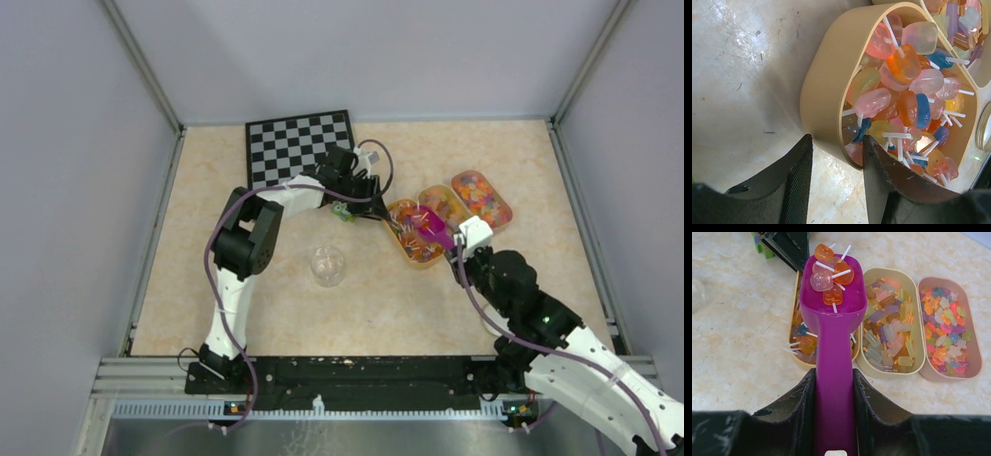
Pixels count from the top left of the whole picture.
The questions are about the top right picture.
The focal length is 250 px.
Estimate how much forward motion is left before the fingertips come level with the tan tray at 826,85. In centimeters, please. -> Roughly 1.3 cm
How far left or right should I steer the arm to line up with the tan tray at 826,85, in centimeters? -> Left: 0.6 cm
